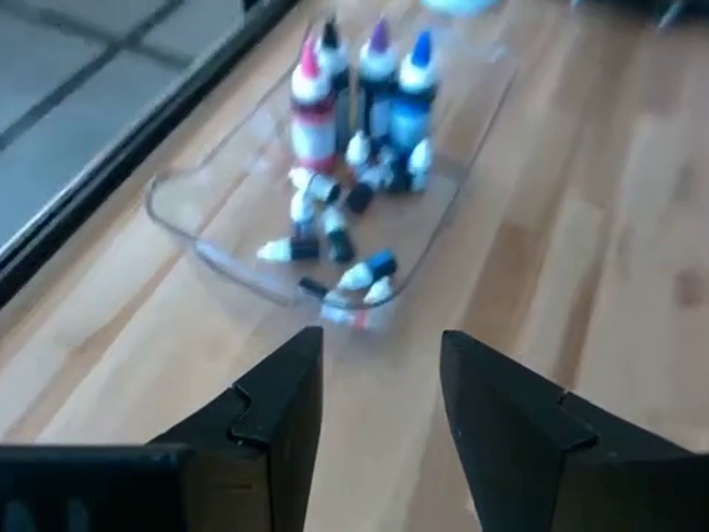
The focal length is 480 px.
Question: gripper to the larger red bottle seen at (312, 96): go left or go right?
Answer: Left

Question: gripper to the tray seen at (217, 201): go left or go right?
Answer: Left

Question: gripper to the small blue-labelled bottle seen at (418, 83): go left or go right?
Answer: Right

